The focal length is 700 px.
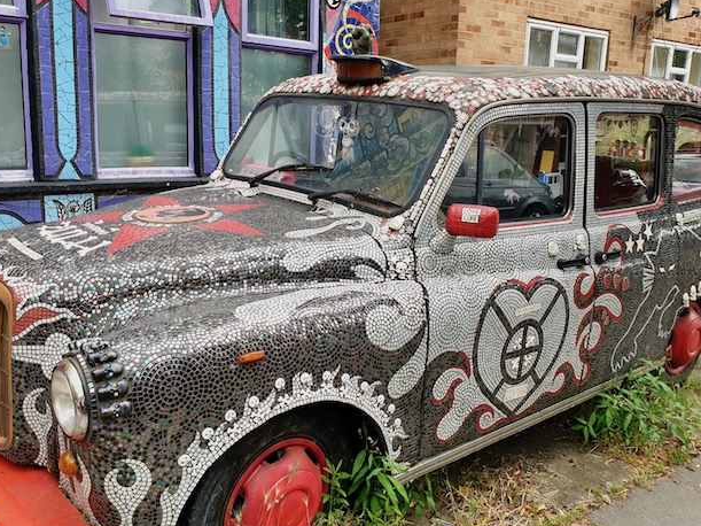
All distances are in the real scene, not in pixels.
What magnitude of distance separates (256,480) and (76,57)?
15.3ft

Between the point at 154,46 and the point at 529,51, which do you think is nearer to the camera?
the point at 154,46

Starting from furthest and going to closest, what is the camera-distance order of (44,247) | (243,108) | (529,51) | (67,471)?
(529,51), (243,108), (44,247), (67,471)

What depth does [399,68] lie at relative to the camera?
3.48 m

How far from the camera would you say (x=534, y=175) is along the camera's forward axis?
3371mm

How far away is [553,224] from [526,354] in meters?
0.65

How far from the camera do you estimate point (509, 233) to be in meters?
3.21

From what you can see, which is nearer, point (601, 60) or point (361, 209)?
point (361, 209)

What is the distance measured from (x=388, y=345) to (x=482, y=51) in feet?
21.9

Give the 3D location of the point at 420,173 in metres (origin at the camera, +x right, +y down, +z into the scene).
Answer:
(0.30, -0.38, 2.98)

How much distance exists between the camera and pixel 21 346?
237 centimetres

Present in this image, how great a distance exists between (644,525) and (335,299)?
1.91 metres

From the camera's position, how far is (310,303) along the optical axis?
255cm

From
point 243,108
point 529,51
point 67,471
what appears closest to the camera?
point 67,471

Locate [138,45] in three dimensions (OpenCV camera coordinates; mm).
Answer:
(-1950, -1998, 6412)

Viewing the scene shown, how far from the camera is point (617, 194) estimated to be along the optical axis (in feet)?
12.3

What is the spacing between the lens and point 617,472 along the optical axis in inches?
148

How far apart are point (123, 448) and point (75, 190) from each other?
4412mm

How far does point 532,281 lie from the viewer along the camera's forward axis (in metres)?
3.21

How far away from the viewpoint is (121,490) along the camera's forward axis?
2.11 m

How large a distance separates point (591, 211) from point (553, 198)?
0.87 feet

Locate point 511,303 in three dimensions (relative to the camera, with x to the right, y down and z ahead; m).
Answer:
(0.71, 0.18, 3.12)

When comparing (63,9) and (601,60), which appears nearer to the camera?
(63,9)
